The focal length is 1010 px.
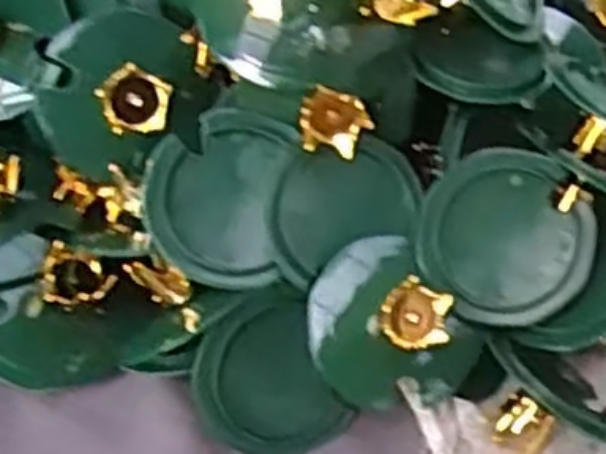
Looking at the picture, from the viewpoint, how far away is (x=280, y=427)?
17.63 inches

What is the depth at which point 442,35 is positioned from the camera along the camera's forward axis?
484 millimetres

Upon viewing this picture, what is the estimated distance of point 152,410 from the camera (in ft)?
1.608

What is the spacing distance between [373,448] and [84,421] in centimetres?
13.3

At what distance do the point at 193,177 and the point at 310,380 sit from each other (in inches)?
3.99

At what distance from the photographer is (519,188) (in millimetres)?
441

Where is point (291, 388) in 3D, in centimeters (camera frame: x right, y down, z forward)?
(-0.4, 7.0, 44.5)

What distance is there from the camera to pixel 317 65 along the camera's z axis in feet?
1.519

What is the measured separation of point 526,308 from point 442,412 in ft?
0.206

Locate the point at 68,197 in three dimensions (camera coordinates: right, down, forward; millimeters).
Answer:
(-106, -13, 500)

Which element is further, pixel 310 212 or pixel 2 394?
pixel 2 394

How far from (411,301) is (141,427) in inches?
5.83

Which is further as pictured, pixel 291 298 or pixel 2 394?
pixel 2 394

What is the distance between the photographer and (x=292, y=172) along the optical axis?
0.440 m

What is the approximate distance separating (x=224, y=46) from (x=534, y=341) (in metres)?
0.189

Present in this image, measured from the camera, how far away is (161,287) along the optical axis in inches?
18.41

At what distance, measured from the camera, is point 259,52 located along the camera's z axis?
510 millimetres

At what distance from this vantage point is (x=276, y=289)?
437 millimetres

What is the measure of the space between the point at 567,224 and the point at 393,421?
12.0cm

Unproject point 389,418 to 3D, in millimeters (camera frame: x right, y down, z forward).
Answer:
(39, 88, 463)
